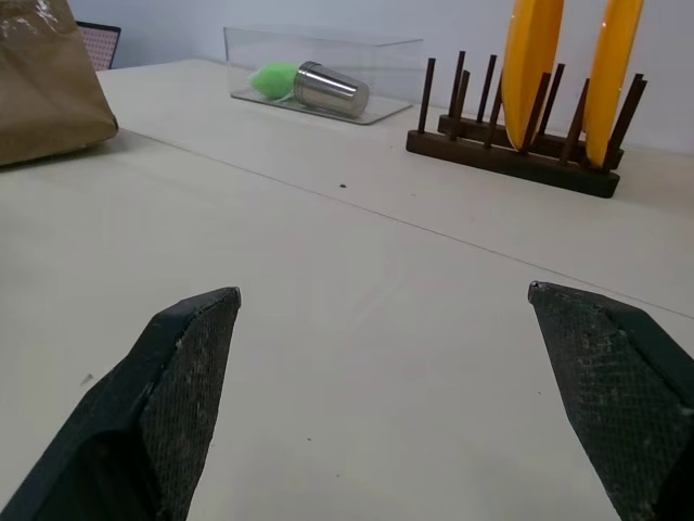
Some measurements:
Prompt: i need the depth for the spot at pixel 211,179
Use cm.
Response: approx. 36.6 centimeters

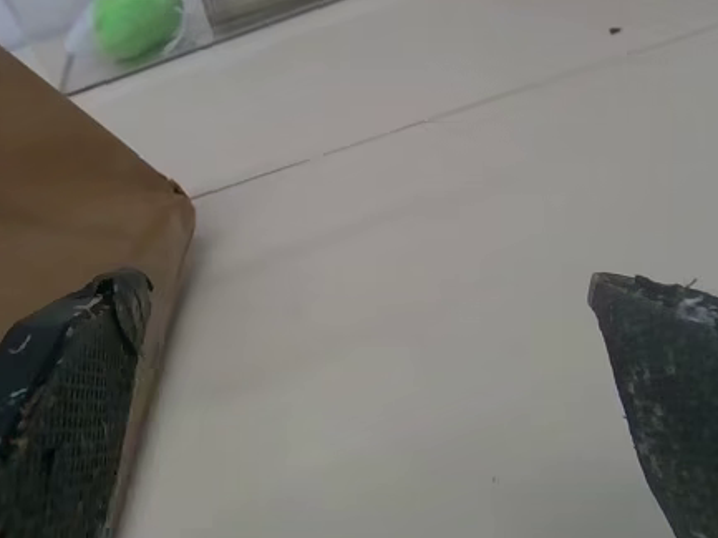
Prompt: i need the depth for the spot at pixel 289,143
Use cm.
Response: approx. 32.3 centimeters

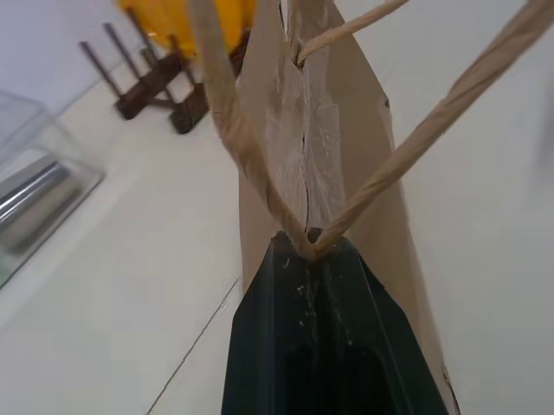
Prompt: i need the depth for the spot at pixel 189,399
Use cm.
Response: approx. 23.2 centimeters

